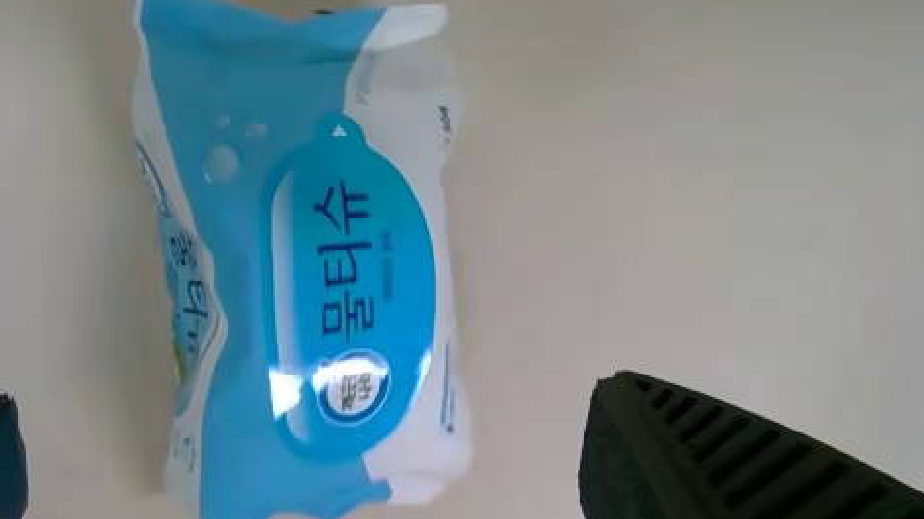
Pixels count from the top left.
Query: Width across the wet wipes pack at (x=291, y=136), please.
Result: 7.3 cm
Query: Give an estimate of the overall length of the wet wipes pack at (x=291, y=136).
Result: 12.7 cm
